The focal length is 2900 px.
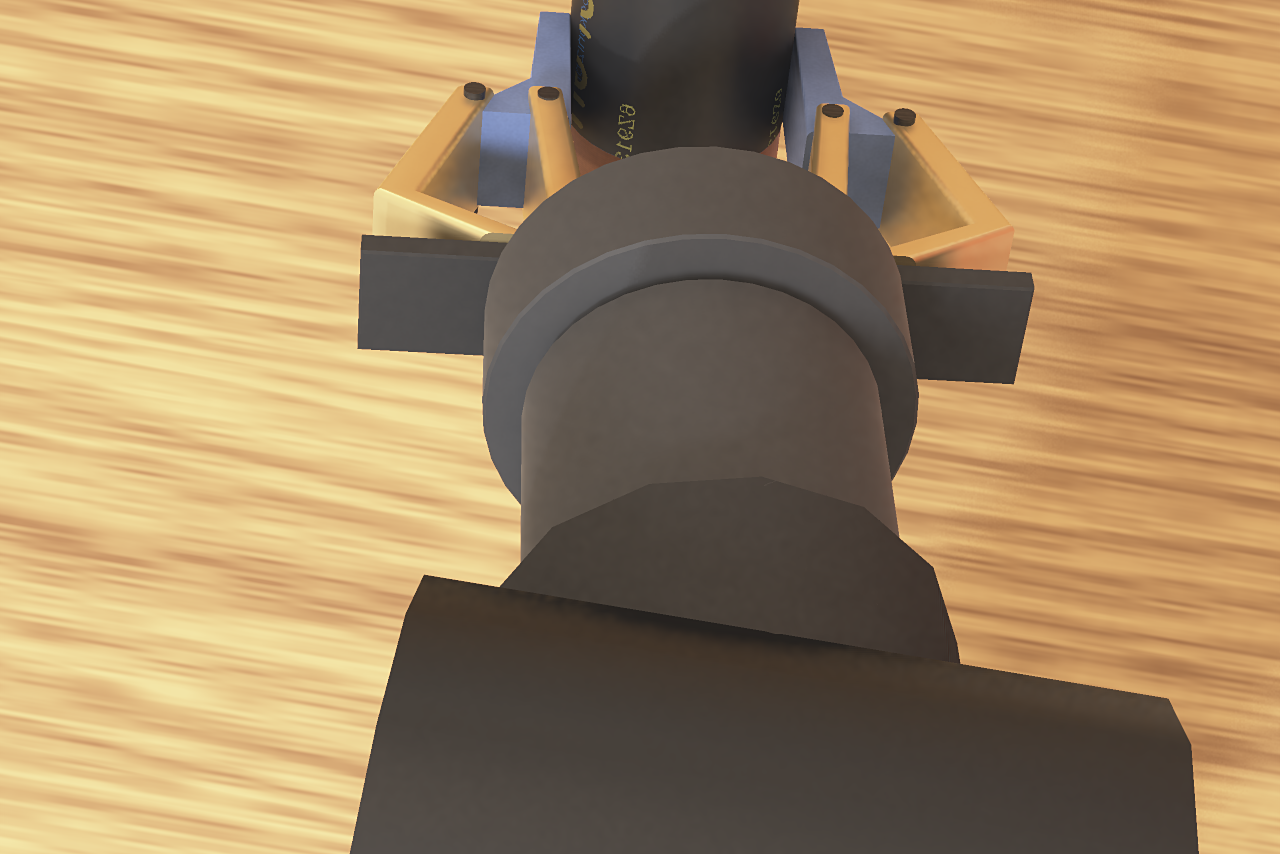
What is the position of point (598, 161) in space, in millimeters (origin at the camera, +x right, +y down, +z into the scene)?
(-9, -57, 625)

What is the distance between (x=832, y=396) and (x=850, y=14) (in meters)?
0.325

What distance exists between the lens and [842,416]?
1.637 ft

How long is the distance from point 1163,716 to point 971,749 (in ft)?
0.118

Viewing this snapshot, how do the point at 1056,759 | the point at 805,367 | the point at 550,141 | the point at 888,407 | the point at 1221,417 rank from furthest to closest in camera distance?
the point at 1221,417
the point at 550,141
the point at 888,407
the point at 805,367
the point at 1056,759

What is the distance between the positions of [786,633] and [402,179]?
0.546 ft

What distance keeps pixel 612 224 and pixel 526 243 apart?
0.023 m

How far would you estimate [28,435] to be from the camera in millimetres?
802

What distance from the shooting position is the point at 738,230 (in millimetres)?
514

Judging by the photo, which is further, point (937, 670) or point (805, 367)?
point (805, 367)

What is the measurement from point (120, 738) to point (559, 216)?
0.320 metres

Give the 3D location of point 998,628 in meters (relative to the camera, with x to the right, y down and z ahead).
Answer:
(0.099, 0.056, 0.799)

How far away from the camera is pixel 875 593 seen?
45.1 centimetres

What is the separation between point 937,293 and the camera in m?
0.558

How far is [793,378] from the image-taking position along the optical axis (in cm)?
49.8

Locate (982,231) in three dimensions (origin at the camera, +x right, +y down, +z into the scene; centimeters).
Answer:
(6.7, -3.8, 56.8)

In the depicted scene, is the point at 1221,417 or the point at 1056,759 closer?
the point at 1056,759

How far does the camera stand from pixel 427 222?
559mm

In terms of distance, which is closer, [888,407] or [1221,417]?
[888,407]

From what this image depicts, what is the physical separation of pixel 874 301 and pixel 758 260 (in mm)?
23

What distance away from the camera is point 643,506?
459 mm

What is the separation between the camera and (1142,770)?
40.5 cm

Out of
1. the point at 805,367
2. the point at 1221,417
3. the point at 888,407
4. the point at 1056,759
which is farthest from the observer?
the point at 1221,417
